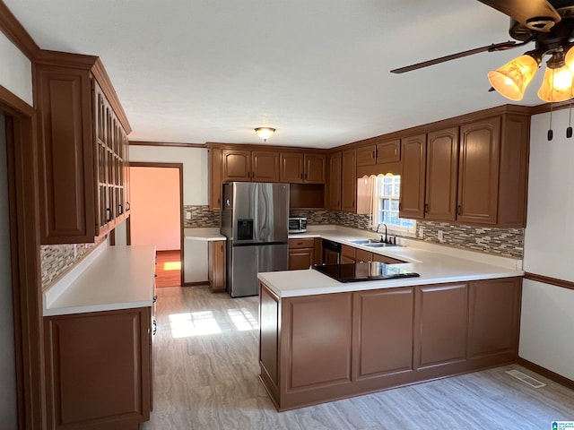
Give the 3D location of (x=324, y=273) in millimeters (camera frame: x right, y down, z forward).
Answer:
(293, 462, 2916)

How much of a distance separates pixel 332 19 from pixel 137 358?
214cm

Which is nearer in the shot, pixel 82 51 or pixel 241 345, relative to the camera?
pixel 82 51

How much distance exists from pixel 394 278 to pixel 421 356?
698 mm

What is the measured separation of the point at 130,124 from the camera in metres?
3.93

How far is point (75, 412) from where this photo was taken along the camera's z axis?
217 cm

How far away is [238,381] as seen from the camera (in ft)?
9.70

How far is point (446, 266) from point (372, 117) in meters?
1.50

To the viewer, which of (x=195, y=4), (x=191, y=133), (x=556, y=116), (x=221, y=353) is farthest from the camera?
(x=191, y=133)

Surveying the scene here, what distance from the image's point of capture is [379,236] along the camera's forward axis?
5.04 m

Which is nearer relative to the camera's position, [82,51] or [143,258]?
[82,51]

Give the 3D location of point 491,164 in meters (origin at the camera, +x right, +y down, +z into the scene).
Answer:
(1.71, -0.42, 3.10)

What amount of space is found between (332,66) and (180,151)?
12.9ft

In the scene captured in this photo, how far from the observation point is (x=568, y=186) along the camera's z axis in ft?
9.39

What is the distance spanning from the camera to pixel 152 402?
2.50 meters

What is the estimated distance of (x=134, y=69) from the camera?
216 centimetres

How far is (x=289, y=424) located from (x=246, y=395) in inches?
18.5

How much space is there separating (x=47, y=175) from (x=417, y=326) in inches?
106

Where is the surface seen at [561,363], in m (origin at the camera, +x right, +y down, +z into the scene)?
(2.15, 1.16, 2.90)

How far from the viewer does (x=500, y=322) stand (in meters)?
3.17

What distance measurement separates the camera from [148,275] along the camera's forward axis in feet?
9.95

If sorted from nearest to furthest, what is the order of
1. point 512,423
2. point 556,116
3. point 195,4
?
1. point 195,4
2. point 512,423
3. point 556,116

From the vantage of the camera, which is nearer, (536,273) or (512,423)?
(512,423)
